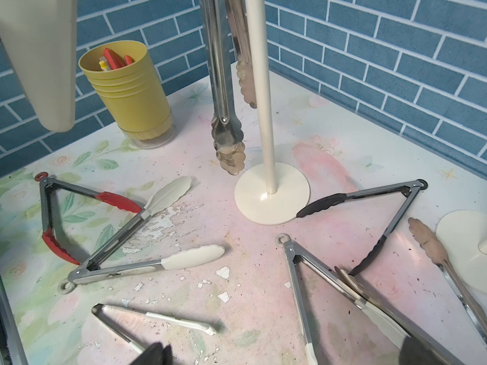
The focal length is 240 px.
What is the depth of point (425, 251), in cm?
37.9
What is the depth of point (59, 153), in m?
0.525
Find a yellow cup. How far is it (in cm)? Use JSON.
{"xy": [130, 90], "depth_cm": 42.2}
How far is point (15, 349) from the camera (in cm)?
31.5
